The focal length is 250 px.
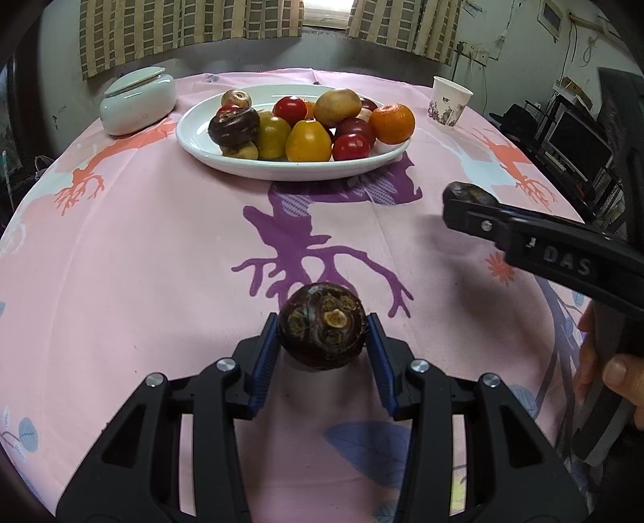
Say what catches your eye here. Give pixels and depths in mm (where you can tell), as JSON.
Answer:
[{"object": "white oval plate", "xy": [201, 143]}, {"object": "white lidded ceramic jar", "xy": [137, 101], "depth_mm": 224}, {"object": "dark brown water chestnut", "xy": [322, 325]}]

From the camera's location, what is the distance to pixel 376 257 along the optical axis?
0.526 ft

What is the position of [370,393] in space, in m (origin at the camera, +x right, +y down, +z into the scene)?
(0.024, 0.070, 0.110)

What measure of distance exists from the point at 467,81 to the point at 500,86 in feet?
0.830

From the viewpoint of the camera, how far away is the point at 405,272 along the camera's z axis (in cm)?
15.7

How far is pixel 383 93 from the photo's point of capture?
0.402 m

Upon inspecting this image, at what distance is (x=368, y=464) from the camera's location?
86 millimetres

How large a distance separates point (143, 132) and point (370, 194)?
1.048 ft

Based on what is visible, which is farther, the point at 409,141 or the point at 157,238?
the point at 409,141

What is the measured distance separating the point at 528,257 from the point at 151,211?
9.52 inches

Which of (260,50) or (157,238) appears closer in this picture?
(157,238)

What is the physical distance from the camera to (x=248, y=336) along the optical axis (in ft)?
0.399

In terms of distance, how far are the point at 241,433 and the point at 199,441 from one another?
0.202 feet

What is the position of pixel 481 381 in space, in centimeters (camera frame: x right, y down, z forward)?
(5.3, 4.2, 6.2)

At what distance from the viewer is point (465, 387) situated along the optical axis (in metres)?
0.068

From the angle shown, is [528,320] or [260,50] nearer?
[528,320]

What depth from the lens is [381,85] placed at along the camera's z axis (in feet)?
1.442

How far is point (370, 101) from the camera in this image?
0.254 meters
